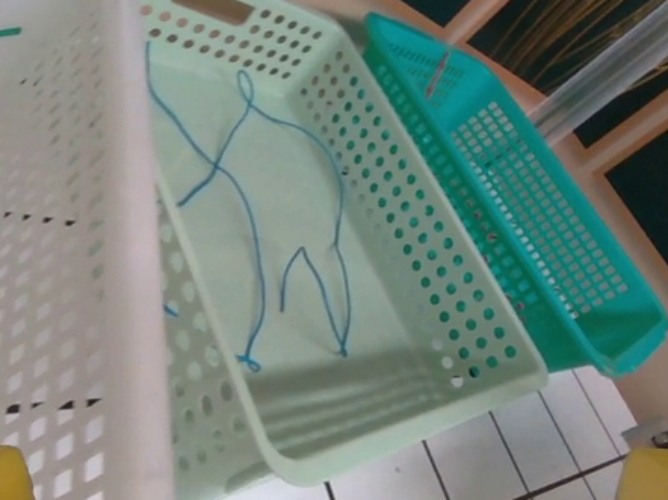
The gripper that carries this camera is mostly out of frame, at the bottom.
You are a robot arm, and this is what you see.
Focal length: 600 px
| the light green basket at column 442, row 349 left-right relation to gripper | right |
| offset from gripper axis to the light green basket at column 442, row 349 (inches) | right 3.5, down 7.1 |
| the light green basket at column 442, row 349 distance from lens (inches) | 17.2 |
